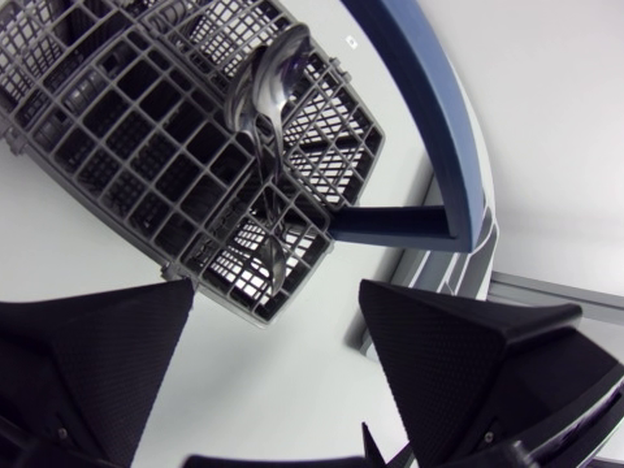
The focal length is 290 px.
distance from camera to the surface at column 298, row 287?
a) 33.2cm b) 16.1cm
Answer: b)
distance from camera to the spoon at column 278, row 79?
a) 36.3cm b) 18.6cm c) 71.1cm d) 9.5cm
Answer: d)
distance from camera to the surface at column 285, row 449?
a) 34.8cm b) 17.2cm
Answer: a)
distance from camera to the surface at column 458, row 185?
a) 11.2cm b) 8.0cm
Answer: b)
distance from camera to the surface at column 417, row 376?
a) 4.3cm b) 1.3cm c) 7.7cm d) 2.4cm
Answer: c)
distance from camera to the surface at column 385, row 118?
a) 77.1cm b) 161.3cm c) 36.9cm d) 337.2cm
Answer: c)
